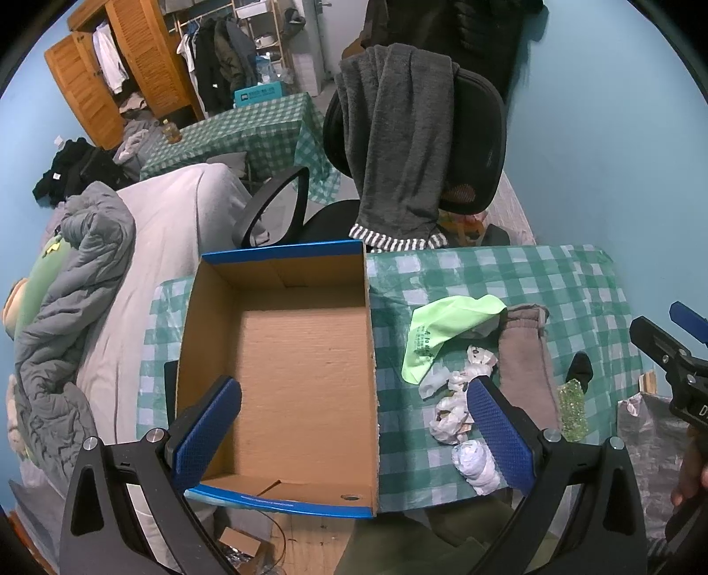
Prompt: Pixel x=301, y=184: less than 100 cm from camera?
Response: Yes

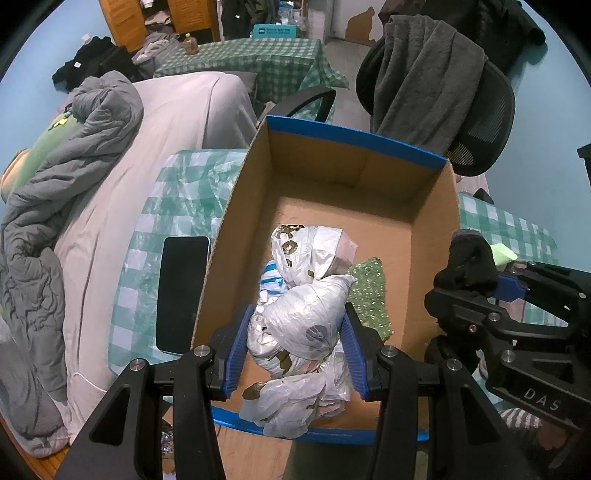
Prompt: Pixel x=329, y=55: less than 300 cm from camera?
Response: Yes

